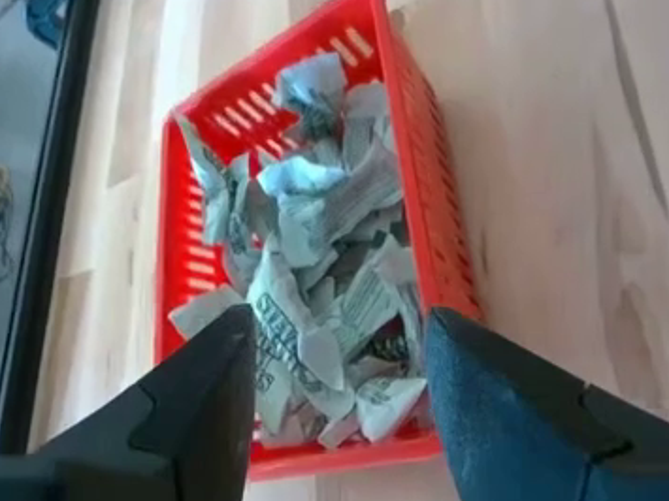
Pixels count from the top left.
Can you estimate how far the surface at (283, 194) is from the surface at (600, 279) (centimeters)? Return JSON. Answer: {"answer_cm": 10.4}
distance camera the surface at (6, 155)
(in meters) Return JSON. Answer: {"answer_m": 2.789}
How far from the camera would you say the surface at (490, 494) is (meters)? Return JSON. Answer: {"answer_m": 0.083}
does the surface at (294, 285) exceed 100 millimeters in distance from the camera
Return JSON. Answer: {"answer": true}
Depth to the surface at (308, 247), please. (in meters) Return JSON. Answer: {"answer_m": 0.214}
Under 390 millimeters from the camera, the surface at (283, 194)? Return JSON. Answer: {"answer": true}
